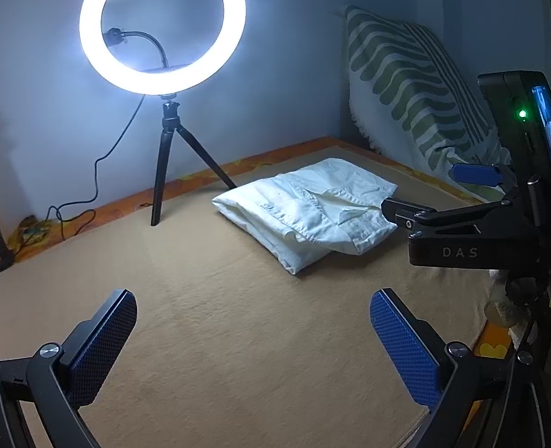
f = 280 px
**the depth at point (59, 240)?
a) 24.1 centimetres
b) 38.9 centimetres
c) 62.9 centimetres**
b)

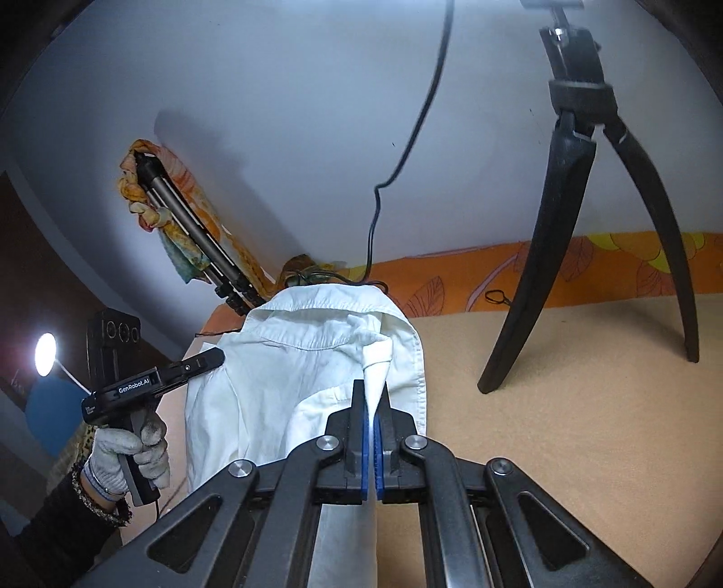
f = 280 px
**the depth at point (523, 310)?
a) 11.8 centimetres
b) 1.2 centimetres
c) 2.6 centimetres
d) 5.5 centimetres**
a)

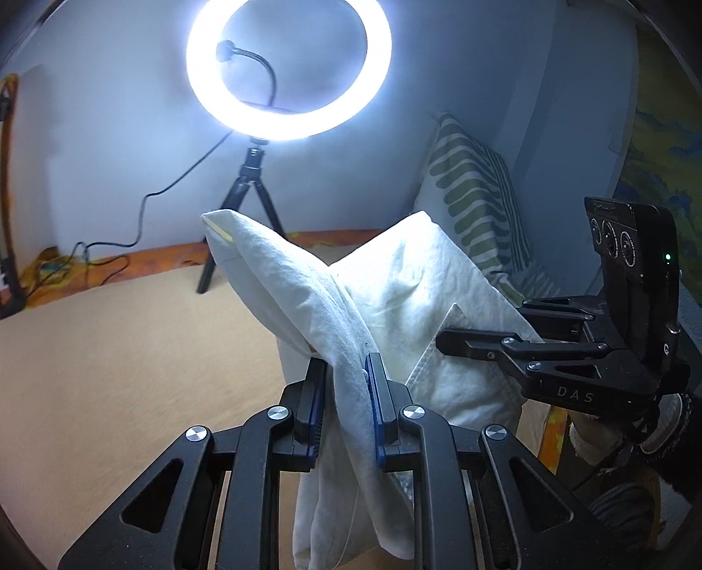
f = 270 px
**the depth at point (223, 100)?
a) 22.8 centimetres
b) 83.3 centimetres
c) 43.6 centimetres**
a)

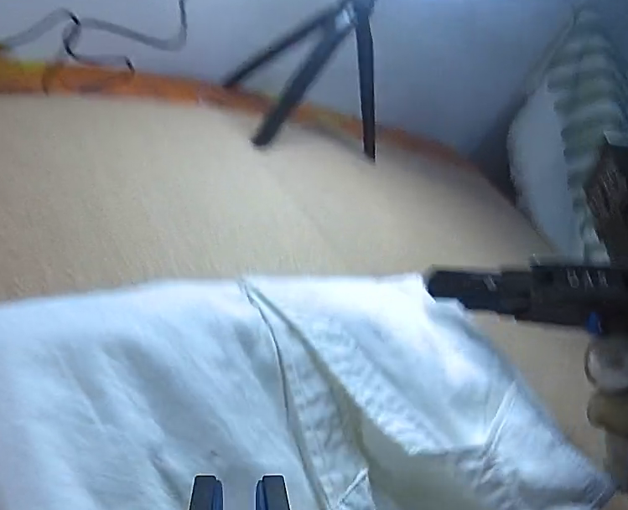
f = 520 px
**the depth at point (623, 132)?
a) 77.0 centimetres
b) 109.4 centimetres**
a)

